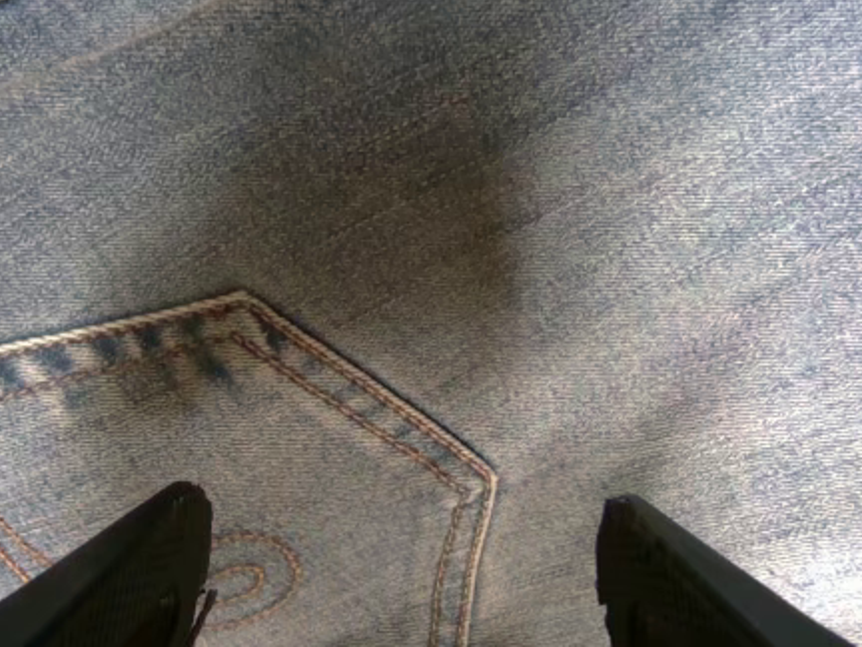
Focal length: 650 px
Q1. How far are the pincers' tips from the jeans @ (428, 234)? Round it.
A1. 5 cm.

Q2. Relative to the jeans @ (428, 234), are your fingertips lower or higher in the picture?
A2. Lower.

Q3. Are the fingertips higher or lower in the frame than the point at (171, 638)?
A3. Higher.

